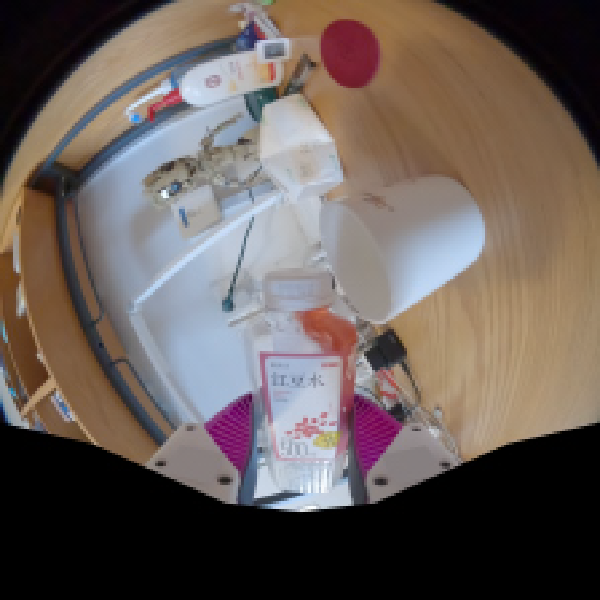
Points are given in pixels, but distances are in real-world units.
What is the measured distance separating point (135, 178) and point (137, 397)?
468 mm

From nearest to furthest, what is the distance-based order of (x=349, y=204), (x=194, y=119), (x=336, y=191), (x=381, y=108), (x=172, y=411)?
(x=349, y=204), (x=381, y=108), (x=336, y=191), (x=194, y=119), (x=172, y=411)

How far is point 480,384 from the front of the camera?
6.43 inches

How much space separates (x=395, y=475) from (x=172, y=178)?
14.80 inches

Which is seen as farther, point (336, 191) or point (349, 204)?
point (336, 191)

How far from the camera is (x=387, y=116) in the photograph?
0.133 m

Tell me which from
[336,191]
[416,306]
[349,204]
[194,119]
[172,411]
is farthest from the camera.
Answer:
[172,411]

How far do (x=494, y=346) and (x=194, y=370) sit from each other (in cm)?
53.3

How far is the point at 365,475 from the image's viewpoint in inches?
2.57

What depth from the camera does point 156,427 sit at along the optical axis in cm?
35.2

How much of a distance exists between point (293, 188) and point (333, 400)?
0.771 ft

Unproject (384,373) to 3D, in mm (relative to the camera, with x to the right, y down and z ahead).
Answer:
(158, 141, 408)

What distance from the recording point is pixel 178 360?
460mm

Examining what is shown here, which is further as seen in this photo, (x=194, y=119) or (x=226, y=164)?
(x=194, y=119)

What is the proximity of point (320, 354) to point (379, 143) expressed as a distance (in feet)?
0.604

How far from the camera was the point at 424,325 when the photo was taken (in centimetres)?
23.8

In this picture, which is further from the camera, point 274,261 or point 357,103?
point 274,261

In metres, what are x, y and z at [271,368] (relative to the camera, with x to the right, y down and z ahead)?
(-0.013, 0.032, 0.106)

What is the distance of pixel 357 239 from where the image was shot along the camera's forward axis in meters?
0.110

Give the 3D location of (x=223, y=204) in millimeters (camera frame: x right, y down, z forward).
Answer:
(-149, -182, 409)

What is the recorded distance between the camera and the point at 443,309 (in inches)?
7.65

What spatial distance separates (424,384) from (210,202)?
460 millimetres

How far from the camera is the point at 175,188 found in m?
0.273
